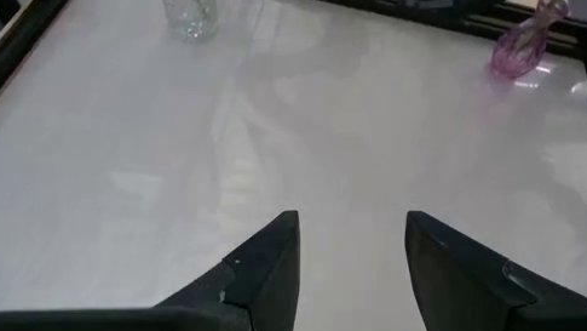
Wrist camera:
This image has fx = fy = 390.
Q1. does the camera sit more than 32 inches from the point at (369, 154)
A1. No.

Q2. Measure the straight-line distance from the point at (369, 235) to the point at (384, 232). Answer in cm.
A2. 1.6 centimeters.

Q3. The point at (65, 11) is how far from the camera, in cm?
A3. 50.7 centimeters.

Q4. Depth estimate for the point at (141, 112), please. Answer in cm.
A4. 44.6 centimeters.

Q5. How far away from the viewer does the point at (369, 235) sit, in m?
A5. 0.396 meters.

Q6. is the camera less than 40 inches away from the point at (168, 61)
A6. Yes.

